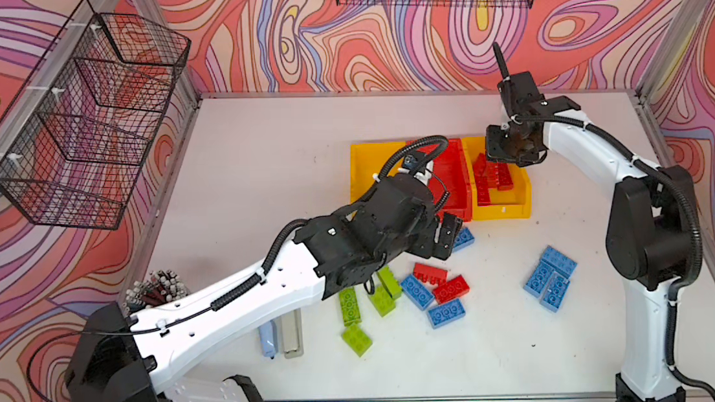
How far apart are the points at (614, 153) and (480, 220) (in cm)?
41.0
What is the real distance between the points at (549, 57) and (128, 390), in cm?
109.9
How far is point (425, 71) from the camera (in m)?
1.25
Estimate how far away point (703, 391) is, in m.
0.68
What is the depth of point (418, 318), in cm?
87.0
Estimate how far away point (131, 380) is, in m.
0.39
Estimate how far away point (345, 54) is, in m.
1.20
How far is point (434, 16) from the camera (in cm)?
112.2
